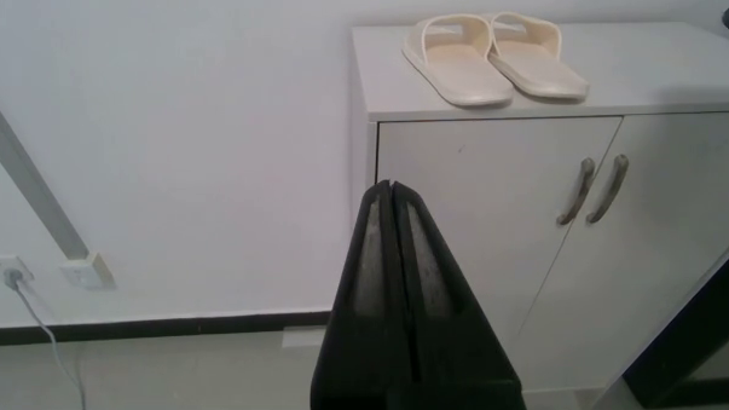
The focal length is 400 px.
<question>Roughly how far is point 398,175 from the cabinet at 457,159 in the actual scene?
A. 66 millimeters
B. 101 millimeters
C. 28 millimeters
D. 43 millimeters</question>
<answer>A.</answer>
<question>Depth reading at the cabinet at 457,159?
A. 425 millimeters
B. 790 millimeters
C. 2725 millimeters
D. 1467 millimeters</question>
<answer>A.</answer>
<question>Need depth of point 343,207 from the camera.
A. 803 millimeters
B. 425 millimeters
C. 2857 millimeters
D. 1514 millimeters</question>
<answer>A.</answer>
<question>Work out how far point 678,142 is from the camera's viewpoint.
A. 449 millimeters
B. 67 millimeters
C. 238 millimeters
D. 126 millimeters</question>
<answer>A.</answer>
